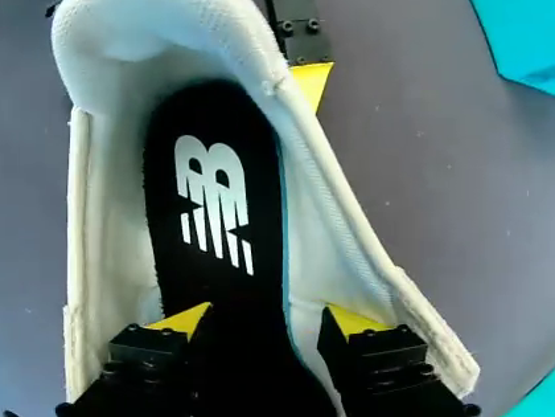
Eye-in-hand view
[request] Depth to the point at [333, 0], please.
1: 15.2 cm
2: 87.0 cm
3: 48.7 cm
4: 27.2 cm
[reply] 1
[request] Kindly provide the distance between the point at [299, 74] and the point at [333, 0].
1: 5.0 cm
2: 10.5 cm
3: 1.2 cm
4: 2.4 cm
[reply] 2
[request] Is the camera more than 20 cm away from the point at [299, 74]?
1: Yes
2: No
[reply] 2
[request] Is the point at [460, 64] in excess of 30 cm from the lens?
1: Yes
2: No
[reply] 2
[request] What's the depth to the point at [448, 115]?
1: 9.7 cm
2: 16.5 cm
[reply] 2
